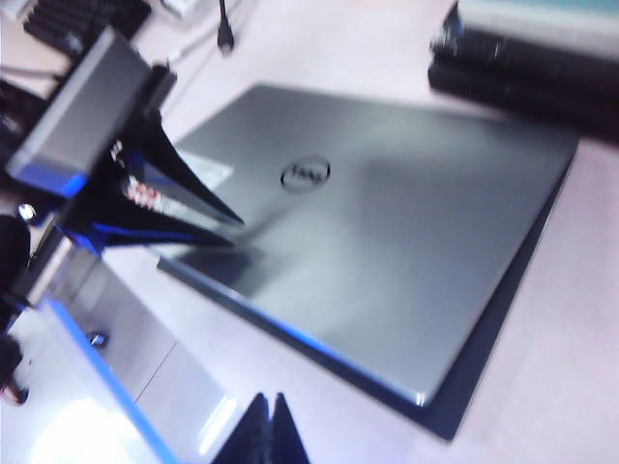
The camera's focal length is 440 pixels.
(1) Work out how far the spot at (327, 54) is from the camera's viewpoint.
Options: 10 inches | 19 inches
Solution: 19 inches
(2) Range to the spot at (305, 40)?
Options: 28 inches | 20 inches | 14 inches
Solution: 20 inches
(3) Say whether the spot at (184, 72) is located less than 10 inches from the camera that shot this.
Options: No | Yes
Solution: No
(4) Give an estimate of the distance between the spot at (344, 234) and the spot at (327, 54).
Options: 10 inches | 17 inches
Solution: 10 inches
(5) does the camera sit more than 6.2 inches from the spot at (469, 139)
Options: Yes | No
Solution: Yes
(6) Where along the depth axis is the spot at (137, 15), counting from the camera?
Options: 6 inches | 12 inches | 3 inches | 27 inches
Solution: 27 inches
